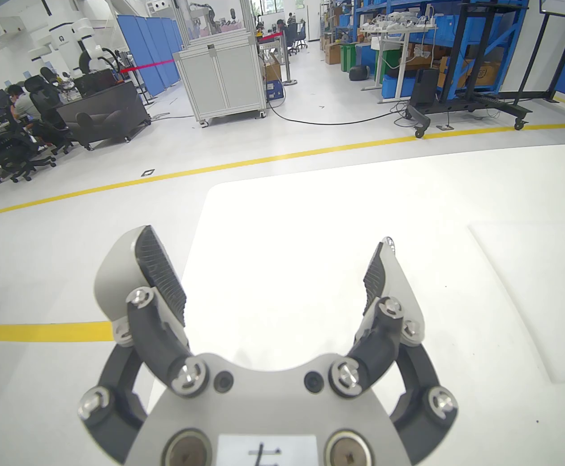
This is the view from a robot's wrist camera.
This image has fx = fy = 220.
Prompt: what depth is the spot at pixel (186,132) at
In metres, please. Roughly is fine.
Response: 2.72 m

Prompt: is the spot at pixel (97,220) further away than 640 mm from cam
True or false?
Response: true

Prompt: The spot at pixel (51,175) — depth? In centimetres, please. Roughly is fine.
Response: 244 cm

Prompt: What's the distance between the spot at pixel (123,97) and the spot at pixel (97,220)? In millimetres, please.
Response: 2170 mm

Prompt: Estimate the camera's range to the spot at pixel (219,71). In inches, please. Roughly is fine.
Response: 94 in

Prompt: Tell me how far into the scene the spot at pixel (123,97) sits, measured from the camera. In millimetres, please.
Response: 2691 mm

